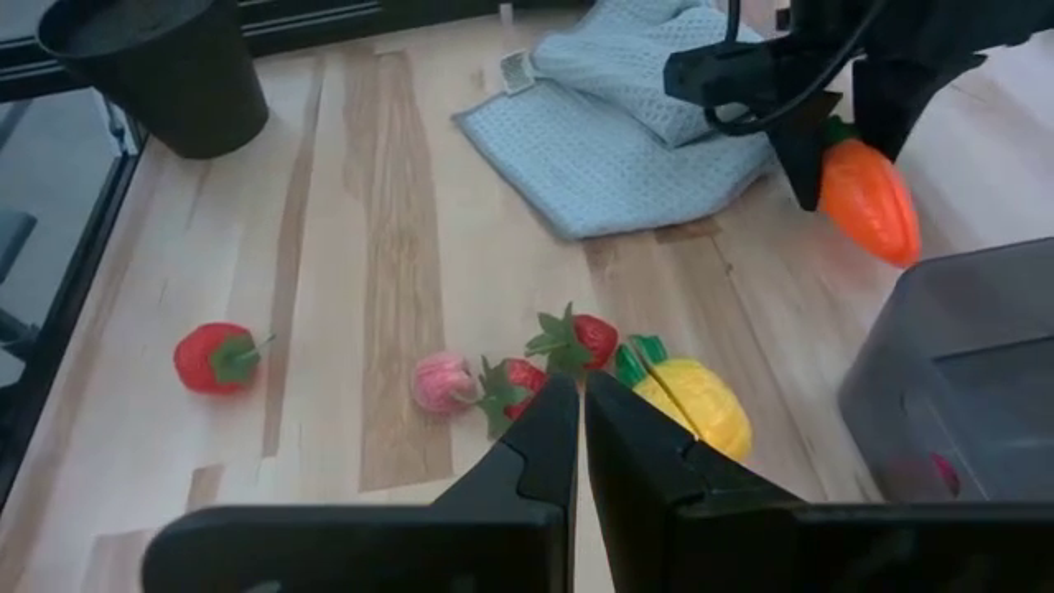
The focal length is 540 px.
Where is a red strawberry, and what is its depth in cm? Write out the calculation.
Pixel: (218, 353)
Endpoints: (216, 323), (216, 394)
Apparent size = 394 − 323 = 71 px
Actual size ≈ 3.7 cm
Depth = focal length × actual size / apparent size = 540 × 3.7 / 71 = 28.1 cm
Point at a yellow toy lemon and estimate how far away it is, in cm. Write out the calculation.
Pixel: (682, 387)
Endpoints: (621, 345), (751, 437)
Apparent size = √((751 − 621)² + (437 − 345)²) = 159 px
Actual size ≈ 7.0 cm
Depth = focal length × actual size / apparent size = 540 × 7.0 / 159 = 23.8 cm
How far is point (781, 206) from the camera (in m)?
0.327
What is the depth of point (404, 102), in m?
0.420
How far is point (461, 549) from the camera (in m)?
0.036
